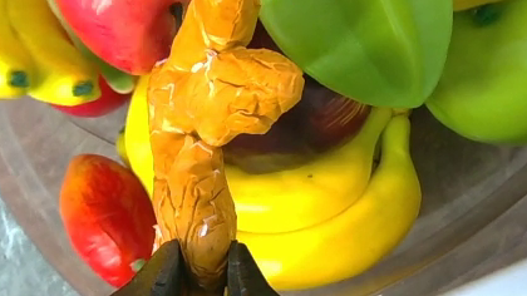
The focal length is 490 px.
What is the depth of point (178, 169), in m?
0.141
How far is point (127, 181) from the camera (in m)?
0.268
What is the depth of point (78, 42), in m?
0.250
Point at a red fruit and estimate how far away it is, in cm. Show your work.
Pixel: (104, 202)
Opposite edges: (73, 246), (139, 181)
Span in pixels = √((139 − 73)² + (246 − 181)²) = 93 px
Real span ≈ 4.9 cm
Depth = focal length × real span ÷ span in pixels = 490 × 4.9 ÷ 93 = 25.8 cm
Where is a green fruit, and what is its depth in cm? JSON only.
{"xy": [526, 69], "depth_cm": 20.4}
